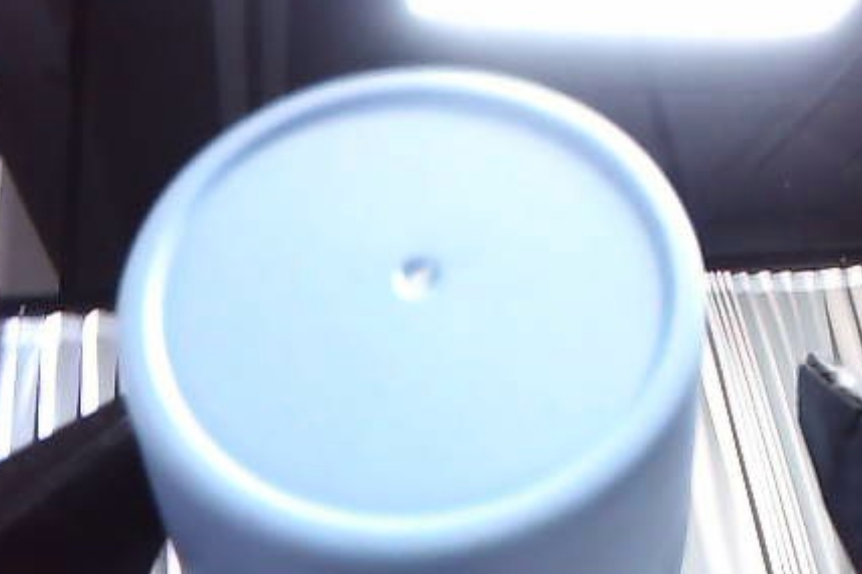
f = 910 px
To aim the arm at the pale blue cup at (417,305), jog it 0.8 centimeters left and 3.2 centimeters up.
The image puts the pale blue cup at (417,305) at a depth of 8.8 centimeters.
